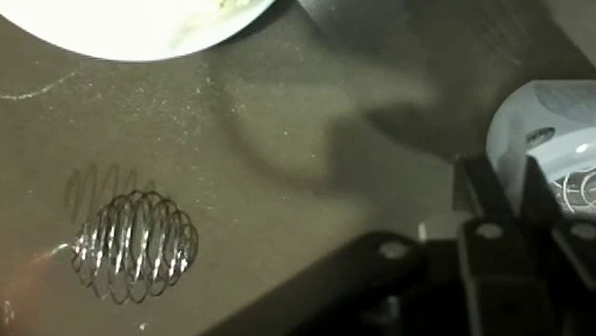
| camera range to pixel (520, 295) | 9.8 centimetres |
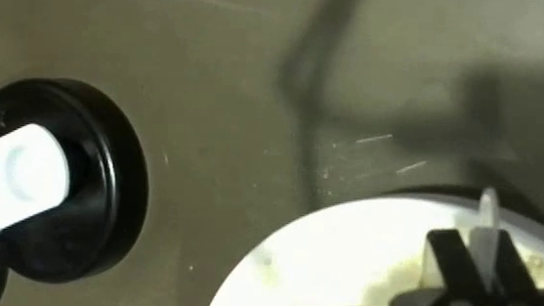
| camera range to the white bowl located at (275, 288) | 23.0 centimetres |
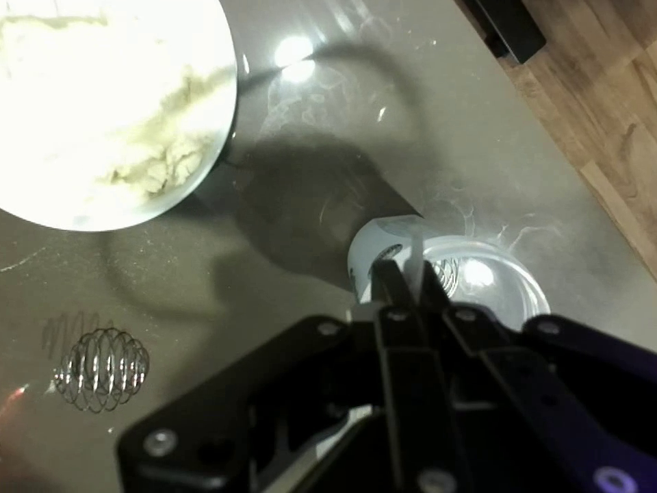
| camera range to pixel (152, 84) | 26.5 centimetres |
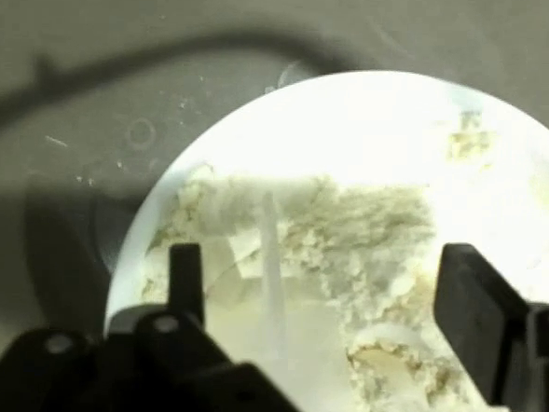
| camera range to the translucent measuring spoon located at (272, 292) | 20.9 centimetres |
